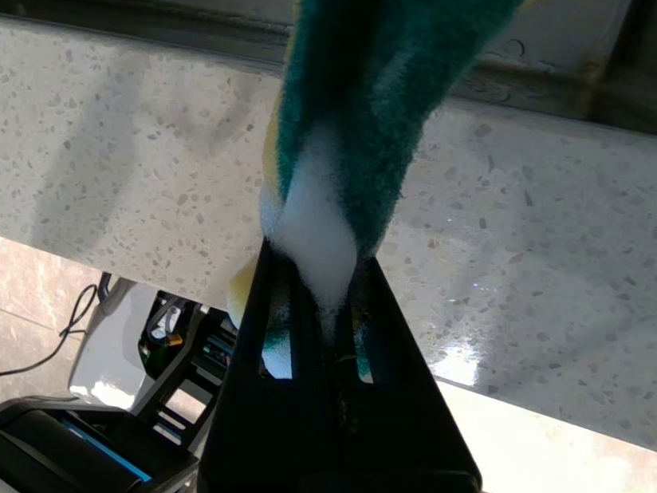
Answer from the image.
Question: Tell me the distance between the camera and the point at 0,87. (Unit: cm)
Answer: ~21.0 cm

Question: is the camera less than 40 cm away from the point at 197,130
Answer: yep

Question: Determine the distance from the point at 648,143 to the point at 654,152. (Unit: cm)
Answer: ~0.3 cm

Question: Distance of the point at 17,126 relative to the point at 197,130? (Unit: cm)
Answer: ~9.0 cm

Question: I'm trying to figure out how much farther back the point at 64,438 is than the point at 648,143. Any idea? (Unit: cm)
Answer: ~29.2 cm

Question: Which one's further back, the point at 388,168 or the point at 17,126?
Answer: the point at 17,126

Question: Depth reading at the point at 654,152? (Unit: cm)
Answer: ~16.9 cm

Question: What's the length of the vector from the point at 64,438 to the point at 0,87? (Unit: cm)
Answer: ~37.5 cm

